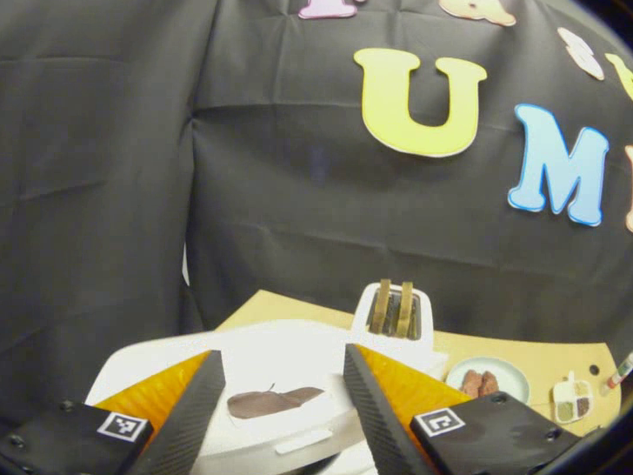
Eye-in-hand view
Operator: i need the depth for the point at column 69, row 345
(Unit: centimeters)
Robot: Its depth is about 50.5 centimeters.
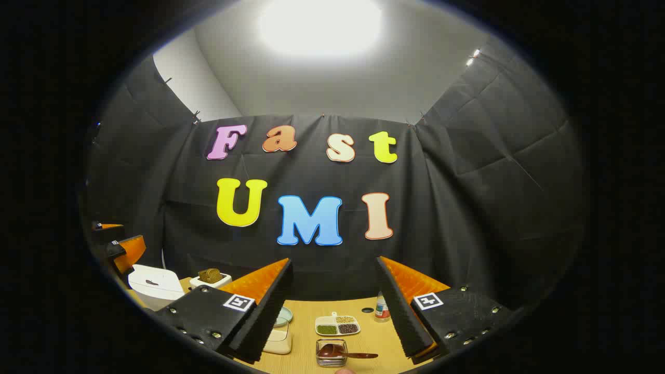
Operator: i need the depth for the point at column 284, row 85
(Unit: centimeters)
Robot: Its depth is about 183.7 centimeters.
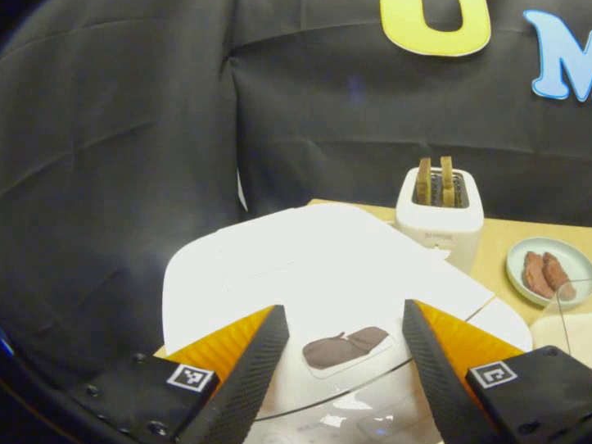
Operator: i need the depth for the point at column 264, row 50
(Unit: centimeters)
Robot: Its depth is about 66.0 centimeters.
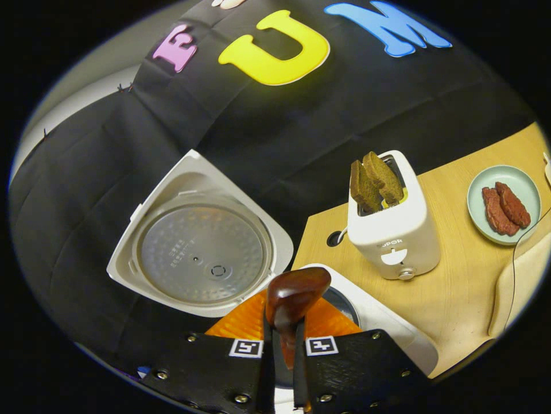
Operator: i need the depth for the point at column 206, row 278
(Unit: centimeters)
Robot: Its depth is about 22.4 centimeters.
